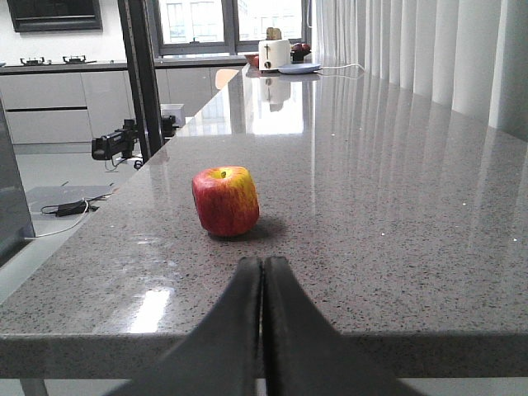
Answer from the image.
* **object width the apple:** 0.06 m
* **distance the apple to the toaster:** 1.95 m
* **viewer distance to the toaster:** 2.21 m
